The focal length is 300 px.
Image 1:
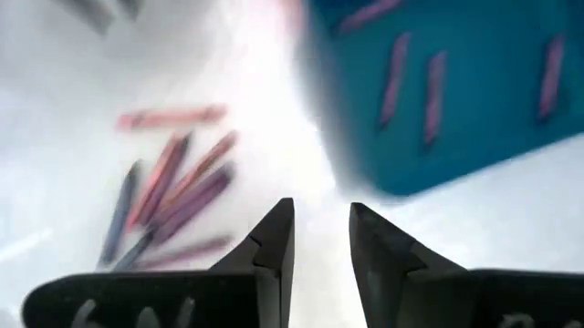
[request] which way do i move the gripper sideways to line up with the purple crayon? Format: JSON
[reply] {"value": "left"}
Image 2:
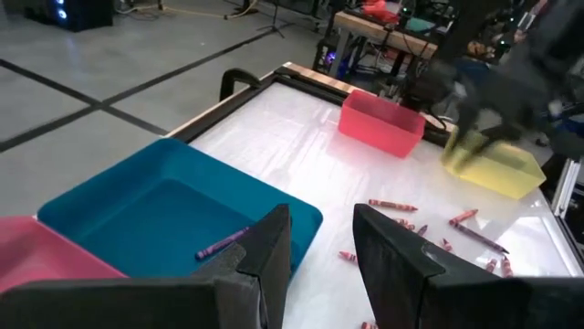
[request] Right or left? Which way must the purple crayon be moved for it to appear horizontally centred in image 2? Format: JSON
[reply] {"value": "right"}
